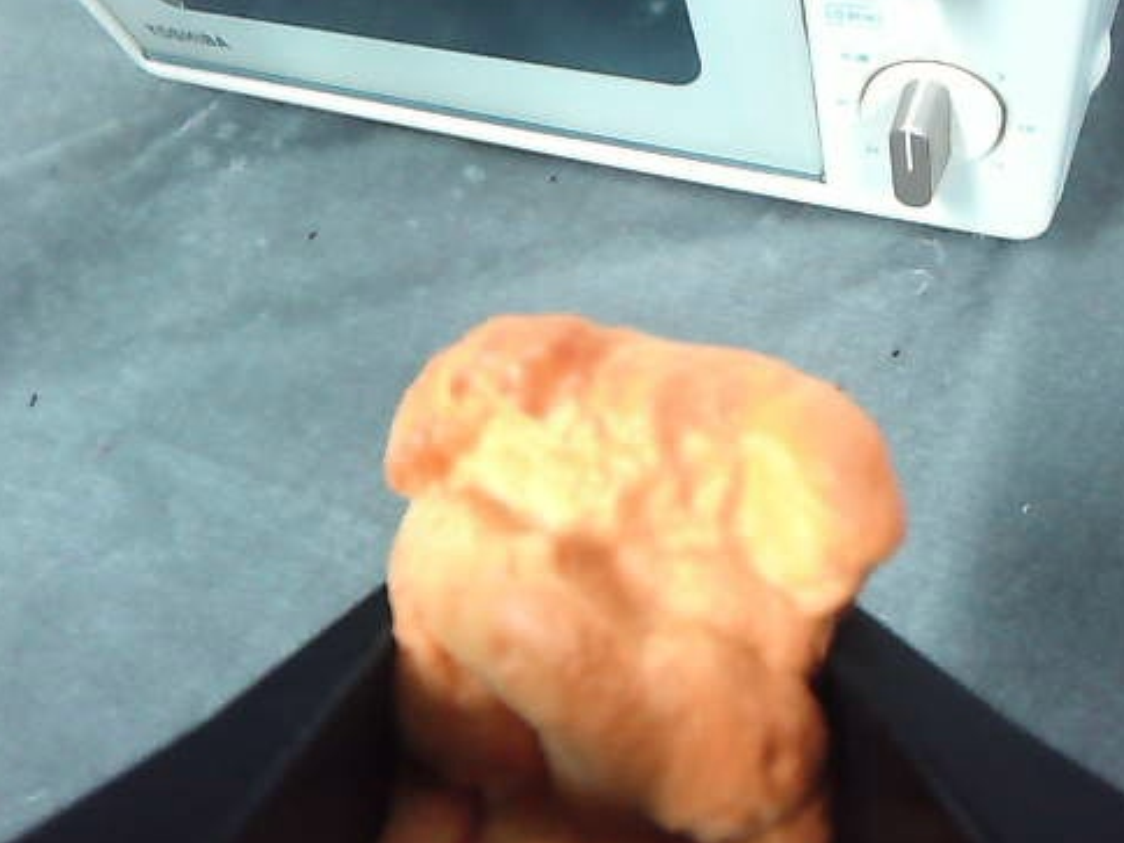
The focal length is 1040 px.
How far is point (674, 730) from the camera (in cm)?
8.8
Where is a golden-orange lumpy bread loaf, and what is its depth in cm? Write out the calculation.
Location: (644, 523)
Edge pixels: (391, 560), (824, 647)
Size in pixels = sqrt((824 - 391)**2 + (647 - 560)**2) = 442 px
True size ~ 4.2 cm
Distance from the camera = focal length * true size / size in pixels = 1040 * 4.2 / 442 = 9.9 cm
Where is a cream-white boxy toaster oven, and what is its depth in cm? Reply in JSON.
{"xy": [841, 1], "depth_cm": 25.0}
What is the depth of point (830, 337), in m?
0.336
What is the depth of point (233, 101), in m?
0.467
